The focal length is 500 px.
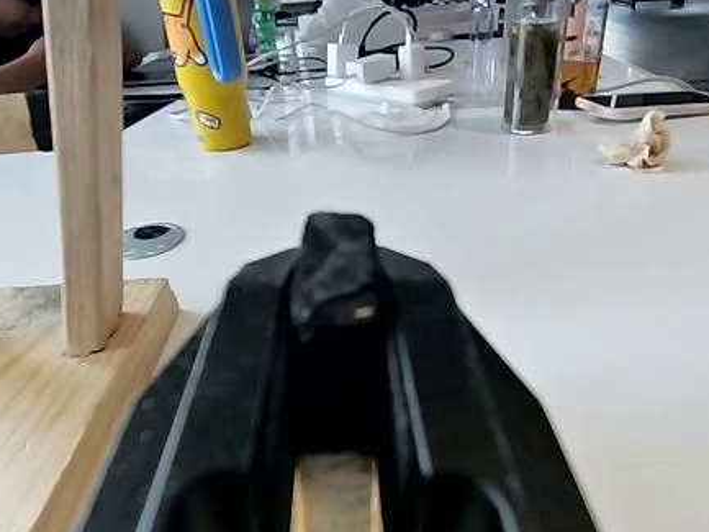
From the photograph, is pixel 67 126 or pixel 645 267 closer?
pixel 67 126

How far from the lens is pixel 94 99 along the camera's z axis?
7.61 inches

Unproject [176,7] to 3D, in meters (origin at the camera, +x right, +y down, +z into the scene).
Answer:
(-0.195, -0.283, 0.523)

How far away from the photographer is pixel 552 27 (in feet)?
1.731

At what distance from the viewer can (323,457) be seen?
0.076m

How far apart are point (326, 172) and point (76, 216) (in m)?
0.314

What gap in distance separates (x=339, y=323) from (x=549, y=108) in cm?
57.9

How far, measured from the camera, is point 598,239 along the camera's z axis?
1.139 ft

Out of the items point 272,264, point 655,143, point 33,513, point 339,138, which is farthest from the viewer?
point 339,138

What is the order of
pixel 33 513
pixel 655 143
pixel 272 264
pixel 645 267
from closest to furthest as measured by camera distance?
1. pixel 272 264
2. pixel 33 513
3. pixel 645 267
4. pixel 655 143

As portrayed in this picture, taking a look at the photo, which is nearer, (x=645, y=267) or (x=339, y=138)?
(x=645, y=267)

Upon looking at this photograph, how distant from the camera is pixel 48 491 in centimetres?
16.8

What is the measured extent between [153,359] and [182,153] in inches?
15.81

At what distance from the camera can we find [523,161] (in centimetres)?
49.0

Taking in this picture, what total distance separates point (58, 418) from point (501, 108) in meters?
0.625

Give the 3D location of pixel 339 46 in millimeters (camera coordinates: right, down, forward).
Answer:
(-24, -358, 796)

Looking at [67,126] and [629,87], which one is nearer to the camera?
[67,126]

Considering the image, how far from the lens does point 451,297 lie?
75 mm

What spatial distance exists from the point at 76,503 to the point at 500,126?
557 mm

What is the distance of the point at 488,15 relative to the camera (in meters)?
1.153

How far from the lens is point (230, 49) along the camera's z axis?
50.9 cm

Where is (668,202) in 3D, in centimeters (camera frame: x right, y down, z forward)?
(23.6, -4.9, 39.0)

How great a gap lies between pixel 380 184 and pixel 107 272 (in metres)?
0.288
